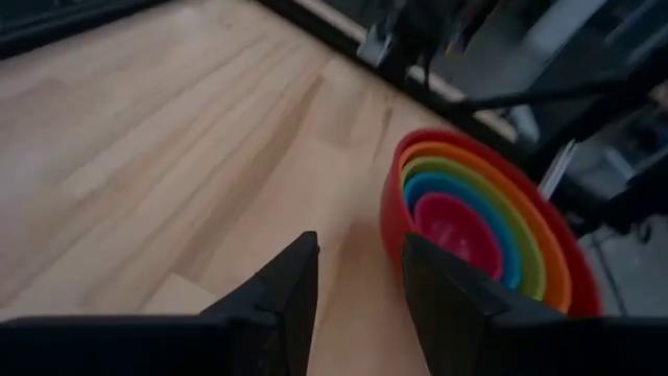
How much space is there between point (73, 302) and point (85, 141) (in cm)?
15.7

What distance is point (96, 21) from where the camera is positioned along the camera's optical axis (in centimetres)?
41.3

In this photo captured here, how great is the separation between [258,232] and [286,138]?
0.152m

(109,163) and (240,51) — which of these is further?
(240,51)

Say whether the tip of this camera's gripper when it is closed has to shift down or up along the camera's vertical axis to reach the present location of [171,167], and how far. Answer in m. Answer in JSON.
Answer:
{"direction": "up", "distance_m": 0.043}

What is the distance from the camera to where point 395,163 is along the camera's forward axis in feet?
1.059

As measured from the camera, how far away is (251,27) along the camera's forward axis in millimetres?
575

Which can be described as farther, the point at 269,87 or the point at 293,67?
the point at 293,67

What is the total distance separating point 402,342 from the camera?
0.332 metres

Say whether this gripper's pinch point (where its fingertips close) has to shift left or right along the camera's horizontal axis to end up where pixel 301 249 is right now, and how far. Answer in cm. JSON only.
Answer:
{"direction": "left", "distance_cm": 2.0}

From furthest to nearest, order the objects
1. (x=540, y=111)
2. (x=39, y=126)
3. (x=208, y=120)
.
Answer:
1. (x=540, y=111)
2. (x=208, y=120)
3. (x=39, y=126)

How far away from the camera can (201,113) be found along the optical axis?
40.2cm

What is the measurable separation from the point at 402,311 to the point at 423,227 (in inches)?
3.83

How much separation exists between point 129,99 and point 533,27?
186.56 inches

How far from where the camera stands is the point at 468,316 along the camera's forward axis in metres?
0.066

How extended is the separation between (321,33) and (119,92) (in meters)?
0.405

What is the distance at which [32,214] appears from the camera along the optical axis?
0.259m

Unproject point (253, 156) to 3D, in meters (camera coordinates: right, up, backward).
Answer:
(-0.098, 0.042, -0.397)

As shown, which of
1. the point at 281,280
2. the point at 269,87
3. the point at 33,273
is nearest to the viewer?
the point at 281,280

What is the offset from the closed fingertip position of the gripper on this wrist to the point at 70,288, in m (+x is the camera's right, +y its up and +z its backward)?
(-0.202, -0.051, -0.131)

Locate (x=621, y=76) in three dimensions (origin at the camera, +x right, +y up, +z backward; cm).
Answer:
(47.3, 19.1, -55.5)

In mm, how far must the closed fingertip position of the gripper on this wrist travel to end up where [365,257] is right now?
274

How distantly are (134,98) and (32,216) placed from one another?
16.7cm

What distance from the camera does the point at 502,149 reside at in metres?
0.702

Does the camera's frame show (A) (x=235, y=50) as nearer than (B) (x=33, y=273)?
No

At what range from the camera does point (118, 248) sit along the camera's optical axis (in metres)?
0.272

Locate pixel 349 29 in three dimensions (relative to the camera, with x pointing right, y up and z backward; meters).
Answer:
(0.026, 0.345, -0.718)
